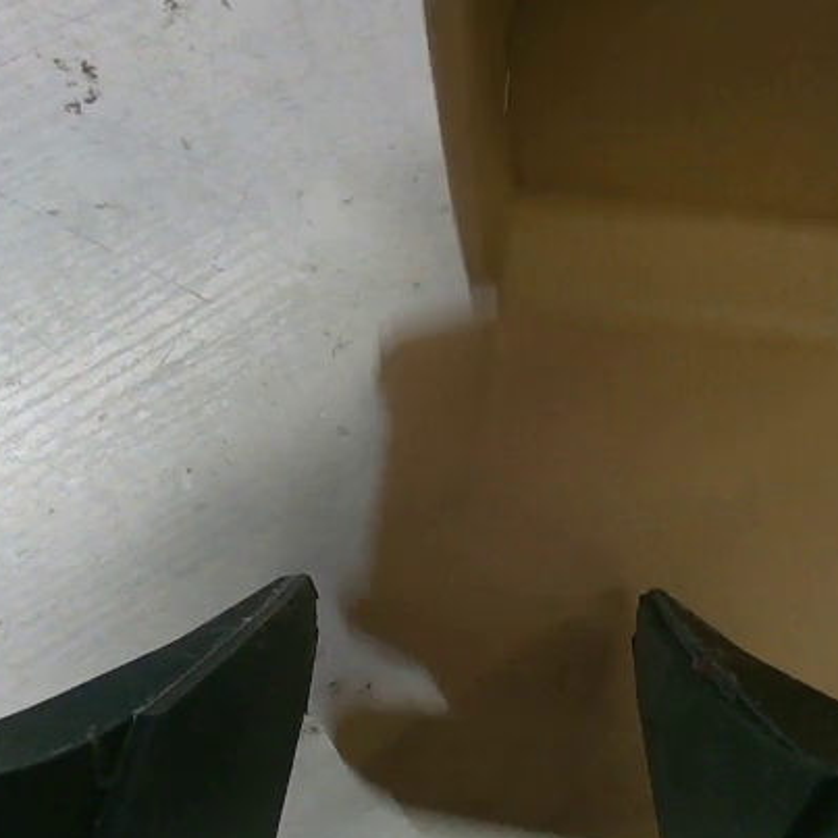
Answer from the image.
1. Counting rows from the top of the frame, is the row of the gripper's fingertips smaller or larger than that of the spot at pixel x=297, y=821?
smaller
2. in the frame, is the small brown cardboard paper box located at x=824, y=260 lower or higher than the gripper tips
higher
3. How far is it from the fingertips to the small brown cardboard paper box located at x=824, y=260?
5 inches
